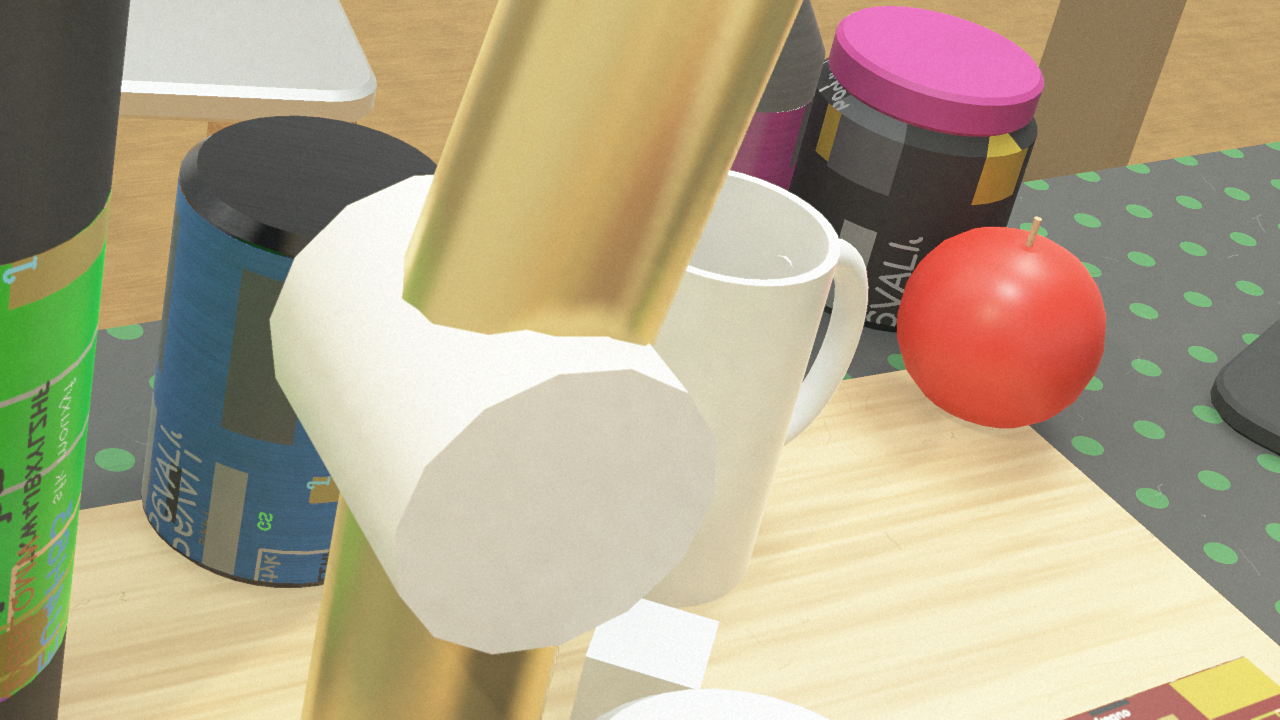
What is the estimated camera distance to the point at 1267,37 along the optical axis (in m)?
3.547

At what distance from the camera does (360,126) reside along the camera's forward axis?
2.027 feet

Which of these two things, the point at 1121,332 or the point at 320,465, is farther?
the point at 1121,332

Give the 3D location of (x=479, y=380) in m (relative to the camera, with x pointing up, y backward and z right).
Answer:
(-0.004, -0.400, -0.028)

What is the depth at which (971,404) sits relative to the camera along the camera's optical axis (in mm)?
745

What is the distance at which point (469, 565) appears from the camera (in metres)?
0.414

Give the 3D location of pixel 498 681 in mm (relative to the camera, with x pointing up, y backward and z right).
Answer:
(-63, -450, -28)

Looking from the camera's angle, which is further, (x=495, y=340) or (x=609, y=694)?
(x=609, y=694)

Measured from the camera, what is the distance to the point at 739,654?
0.638 m

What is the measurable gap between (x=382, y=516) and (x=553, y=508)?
1.24 inches

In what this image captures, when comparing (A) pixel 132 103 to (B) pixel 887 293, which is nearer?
(B) pixel 887 293

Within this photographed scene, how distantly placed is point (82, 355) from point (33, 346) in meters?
0.022

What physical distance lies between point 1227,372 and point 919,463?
147 mm

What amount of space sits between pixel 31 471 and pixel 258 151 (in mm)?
145

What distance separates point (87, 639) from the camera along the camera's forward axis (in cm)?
58.6

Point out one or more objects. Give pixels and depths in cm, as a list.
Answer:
- block (643, 658): 57.9 cm

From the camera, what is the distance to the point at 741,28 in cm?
38.5

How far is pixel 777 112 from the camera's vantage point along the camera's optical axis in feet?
2.454
